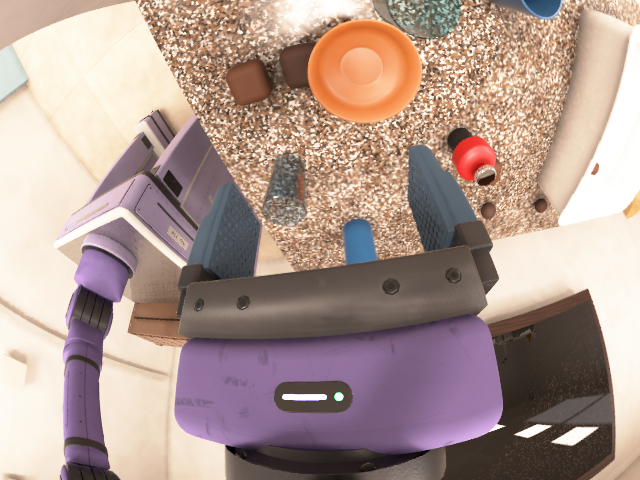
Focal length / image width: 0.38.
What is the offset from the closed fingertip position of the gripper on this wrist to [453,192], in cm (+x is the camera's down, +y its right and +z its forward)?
(0.9, 4.8, -4.6)

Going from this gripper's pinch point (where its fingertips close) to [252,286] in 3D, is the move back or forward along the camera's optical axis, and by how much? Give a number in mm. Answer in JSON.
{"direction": "back", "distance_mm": 56}

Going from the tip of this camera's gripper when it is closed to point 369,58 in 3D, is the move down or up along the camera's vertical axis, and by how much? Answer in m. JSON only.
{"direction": "up", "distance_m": 0.164}

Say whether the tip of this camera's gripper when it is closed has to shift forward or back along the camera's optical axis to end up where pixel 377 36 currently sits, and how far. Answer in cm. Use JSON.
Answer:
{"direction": "forward", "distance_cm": 5.0}

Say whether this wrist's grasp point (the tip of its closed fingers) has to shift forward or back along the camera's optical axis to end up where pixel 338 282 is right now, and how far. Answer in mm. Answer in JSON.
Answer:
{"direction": "back", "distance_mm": 62}

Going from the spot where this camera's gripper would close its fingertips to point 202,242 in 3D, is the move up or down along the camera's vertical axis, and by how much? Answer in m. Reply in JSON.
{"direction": "down", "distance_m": 0.028}

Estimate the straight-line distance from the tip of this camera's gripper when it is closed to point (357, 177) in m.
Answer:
0.362

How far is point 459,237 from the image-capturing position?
72 mm

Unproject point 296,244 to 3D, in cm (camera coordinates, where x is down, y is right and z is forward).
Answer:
(1.2, -6.3, 65.4)

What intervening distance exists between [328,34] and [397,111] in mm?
109

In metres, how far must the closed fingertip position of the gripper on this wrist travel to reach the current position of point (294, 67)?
0.234

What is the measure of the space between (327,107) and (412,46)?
10.8cm

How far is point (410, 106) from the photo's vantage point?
0.340 metres

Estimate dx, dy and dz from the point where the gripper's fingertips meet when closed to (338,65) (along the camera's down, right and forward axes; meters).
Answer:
(-0.156, 0.017, 0.083)

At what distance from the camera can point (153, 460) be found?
1165 mm

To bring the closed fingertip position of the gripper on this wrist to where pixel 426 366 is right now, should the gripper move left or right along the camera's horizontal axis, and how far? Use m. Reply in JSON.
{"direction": "right", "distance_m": 0.022}

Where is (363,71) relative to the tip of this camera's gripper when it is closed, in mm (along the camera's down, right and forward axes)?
(-154, 44, 89)

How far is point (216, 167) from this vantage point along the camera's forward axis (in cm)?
86.0

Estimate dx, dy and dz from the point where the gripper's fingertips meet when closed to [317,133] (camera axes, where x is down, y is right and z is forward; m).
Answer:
(-0.153, -0.007, 0.260)

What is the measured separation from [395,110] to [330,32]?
0.108 metres
